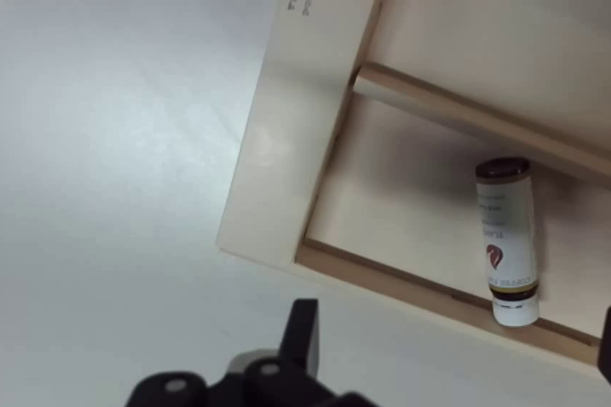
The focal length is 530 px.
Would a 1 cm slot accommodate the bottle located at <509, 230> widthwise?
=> No.
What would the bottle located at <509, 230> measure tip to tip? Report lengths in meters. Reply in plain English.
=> Along its longest axis, the bottle located at <509, 230> measures 0.082 m.
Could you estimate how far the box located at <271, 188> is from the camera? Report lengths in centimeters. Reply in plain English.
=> Along the camera's viewing axis, the box located at <271, 188> is 23.5 cm out.
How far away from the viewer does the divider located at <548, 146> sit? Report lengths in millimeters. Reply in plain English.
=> Seen from the camera, the divider located at <548, 146> lies at a depth of 232 mm.
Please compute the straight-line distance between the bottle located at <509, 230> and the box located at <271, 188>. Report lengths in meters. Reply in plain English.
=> In the real scene, the bottle located at <509, 230> and the box located at <271, 188> are separated by 0.109 m, point to point.
